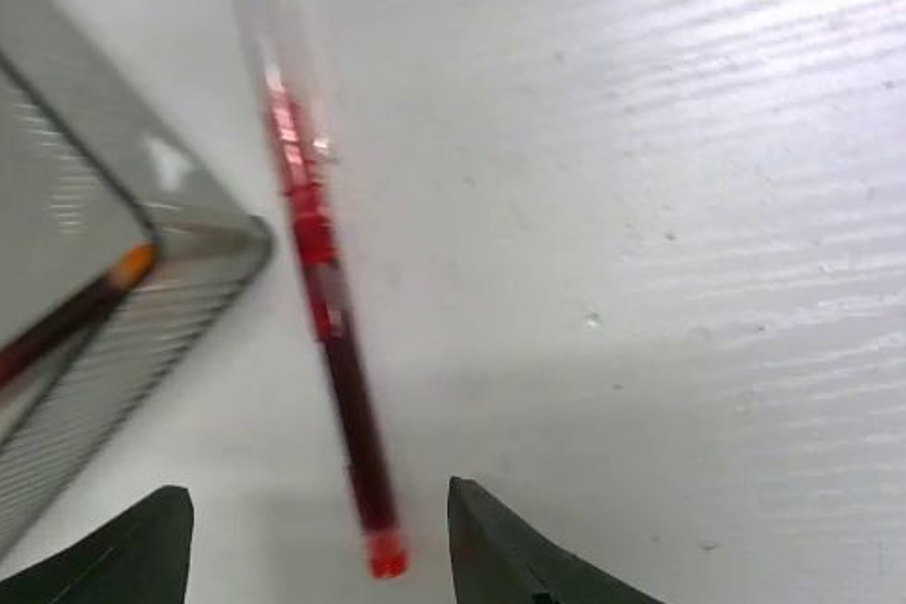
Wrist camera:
left or right the thin red pen at pixel (263, 12) = left
the thin red pen at pixel (263, 12) depth value (inches) = 7
